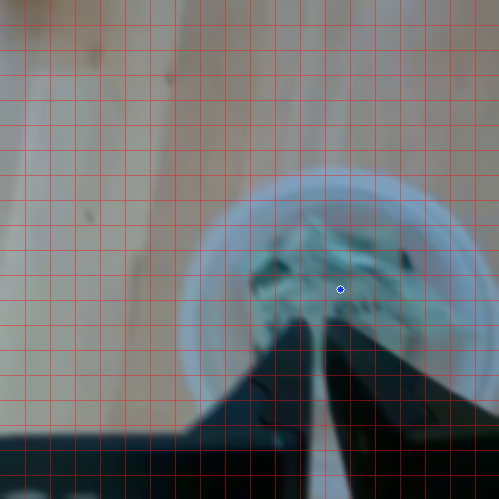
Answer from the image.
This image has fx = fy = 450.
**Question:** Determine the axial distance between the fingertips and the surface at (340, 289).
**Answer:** 6.0 cm

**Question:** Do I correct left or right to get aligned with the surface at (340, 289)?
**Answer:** right

